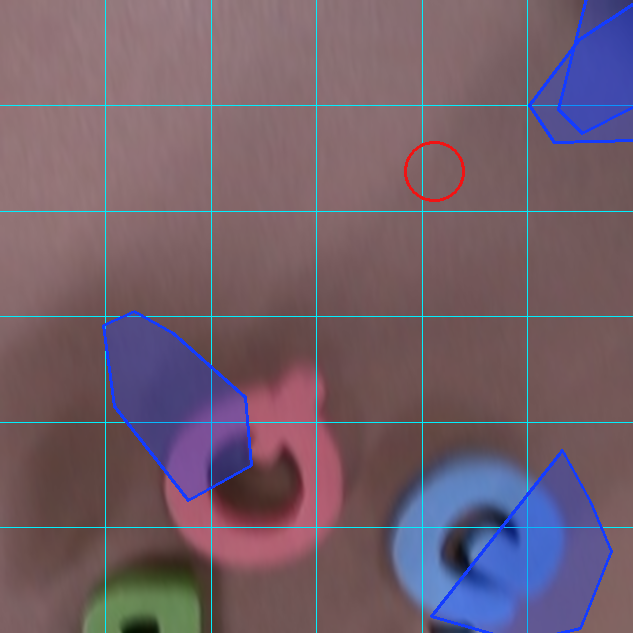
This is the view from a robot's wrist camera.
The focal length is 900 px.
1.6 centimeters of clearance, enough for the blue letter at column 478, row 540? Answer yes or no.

no

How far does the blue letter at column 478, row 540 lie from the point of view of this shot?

approx. 16.9 centimeters

